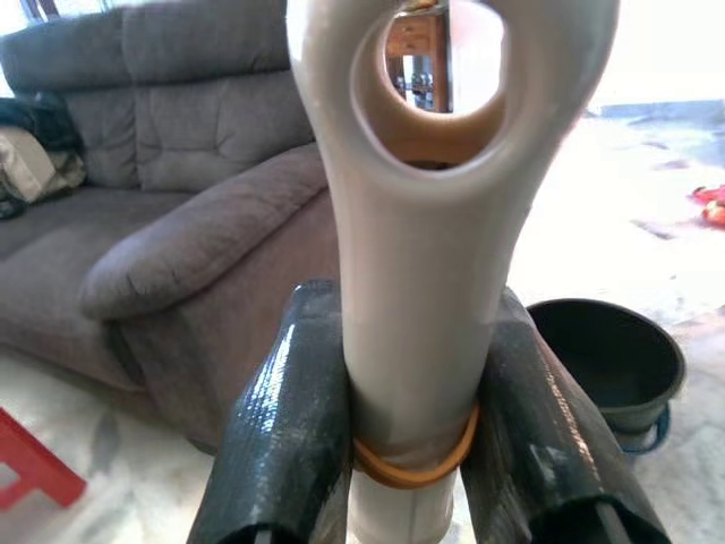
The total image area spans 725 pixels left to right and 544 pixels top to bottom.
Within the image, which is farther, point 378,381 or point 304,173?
point 304,173

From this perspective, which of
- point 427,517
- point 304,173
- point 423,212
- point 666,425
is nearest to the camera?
point 423,212

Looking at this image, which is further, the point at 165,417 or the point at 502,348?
the point at 165,417

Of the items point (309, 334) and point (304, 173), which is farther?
point (304, 173)

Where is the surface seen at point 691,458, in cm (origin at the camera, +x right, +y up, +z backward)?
(61.9, -35.6, -87.3)

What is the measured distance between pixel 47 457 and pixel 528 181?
118.0 cm

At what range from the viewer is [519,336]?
2.77 inches

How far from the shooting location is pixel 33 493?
1012mm

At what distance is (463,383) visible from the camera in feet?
0.202

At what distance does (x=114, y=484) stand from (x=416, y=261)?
1.198 m

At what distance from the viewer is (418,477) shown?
6.9 cm

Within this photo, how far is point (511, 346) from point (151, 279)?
755mm

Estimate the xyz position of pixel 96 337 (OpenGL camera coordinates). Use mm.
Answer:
(-504, -124, -864)

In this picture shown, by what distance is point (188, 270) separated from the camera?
757 mm

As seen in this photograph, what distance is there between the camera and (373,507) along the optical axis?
8.5 centimetres

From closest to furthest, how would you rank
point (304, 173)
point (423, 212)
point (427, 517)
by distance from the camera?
point (423, 212) → point (427, 517) → point (304, 173)

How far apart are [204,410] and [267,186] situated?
1.500 feet

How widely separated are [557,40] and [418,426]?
0.168 feet

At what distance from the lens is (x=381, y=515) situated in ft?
0.283

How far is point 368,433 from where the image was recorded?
67 mm

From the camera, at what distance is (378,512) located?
0.086 m

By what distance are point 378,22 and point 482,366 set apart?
52 millimetres

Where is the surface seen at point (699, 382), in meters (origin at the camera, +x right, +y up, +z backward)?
(0.733, -0.245, -1.009)
